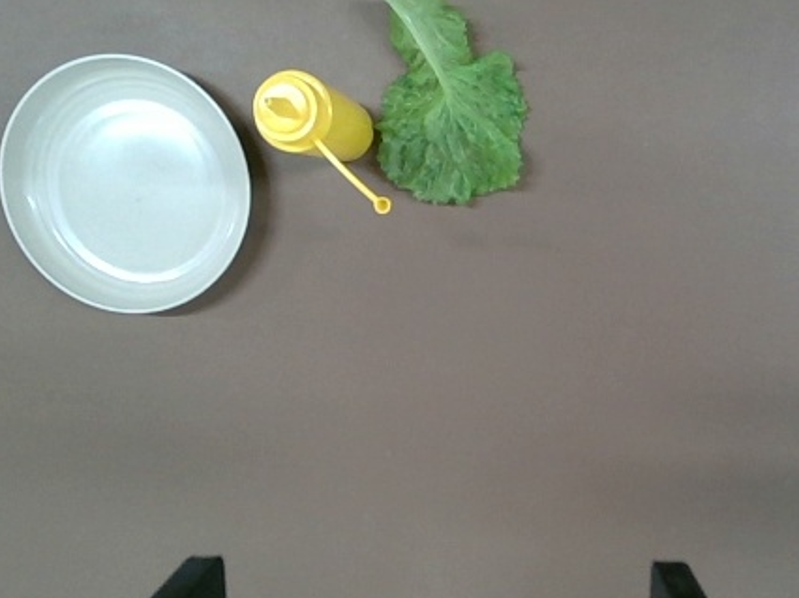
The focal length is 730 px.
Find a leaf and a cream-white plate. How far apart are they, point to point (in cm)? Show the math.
Leaf: pixel (452, 119), depth ≈ 54.6 cm
Cream-white plate: pixel (122, 162), depth ≈ 57.4 cm
Offset in the image plane ≈ 26.6 cm
Depth offset = 57.4 − 54.6 = 2.8 cm
Straight-line distance = √(offset in the image plane² + depth offset²) = √(26.6² + 2.8²) = 26.7 cm
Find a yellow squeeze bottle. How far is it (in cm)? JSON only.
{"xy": [302, 115], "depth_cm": 42.1}
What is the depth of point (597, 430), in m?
0.605
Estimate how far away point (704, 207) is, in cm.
56.9
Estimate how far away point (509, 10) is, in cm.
54.9
